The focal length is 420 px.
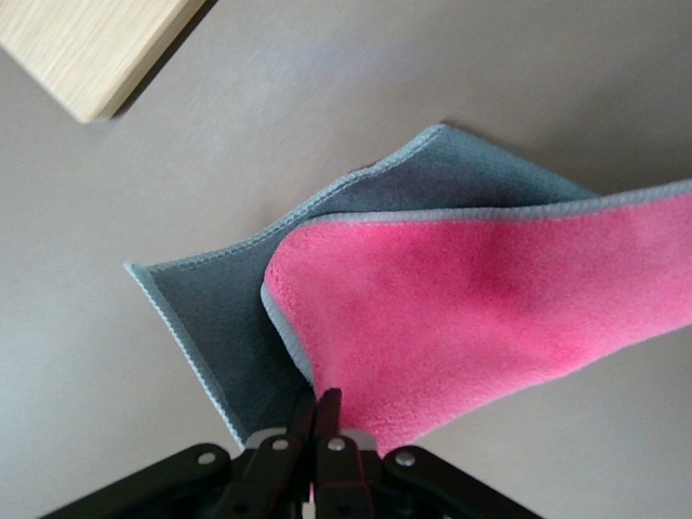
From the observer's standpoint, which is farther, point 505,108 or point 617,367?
point 617,367

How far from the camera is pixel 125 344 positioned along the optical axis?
0.263m

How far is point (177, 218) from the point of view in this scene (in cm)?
22.4

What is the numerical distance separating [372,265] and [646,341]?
0.506ft

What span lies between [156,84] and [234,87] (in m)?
0.038

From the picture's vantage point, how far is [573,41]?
0.172 meters

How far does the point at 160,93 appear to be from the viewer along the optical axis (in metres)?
0.198

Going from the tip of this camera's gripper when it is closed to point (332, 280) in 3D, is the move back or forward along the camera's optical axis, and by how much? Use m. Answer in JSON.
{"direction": "forward", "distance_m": 0.030}

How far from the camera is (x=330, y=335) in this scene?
0.598ft

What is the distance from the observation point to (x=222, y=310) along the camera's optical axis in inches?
7.25

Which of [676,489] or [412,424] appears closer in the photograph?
[412,424]

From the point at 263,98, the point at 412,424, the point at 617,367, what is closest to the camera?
the point at 412,424

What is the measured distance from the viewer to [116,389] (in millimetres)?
280

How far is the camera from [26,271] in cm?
24.9

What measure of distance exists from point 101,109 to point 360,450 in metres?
0.189

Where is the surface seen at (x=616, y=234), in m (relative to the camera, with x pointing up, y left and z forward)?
(0.012, -0.117, 0.182)

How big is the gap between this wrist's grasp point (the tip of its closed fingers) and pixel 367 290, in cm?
5.9

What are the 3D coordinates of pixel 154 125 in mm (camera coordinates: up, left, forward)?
(67, 96, 205)

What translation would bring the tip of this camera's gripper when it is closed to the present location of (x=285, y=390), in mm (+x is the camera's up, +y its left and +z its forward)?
(0, 18, 28)

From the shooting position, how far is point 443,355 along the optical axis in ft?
0.618

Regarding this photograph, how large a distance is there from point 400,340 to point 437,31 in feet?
0.441

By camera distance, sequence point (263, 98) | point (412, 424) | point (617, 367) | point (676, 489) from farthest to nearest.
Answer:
point (676, 489) → point (617, 367) → point (263, 98) → point (412, 424)

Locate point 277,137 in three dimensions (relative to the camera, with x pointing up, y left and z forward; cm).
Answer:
(5.9, 3.4, 20.1)

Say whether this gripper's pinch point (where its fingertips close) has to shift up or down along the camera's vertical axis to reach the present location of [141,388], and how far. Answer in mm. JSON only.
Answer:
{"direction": "down", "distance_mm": 25}

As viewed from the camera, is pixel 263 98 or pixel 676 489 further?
pixel 676 489

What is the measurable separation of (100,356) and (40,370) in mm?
50

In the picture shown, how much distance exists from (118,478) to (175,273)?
0.239 m
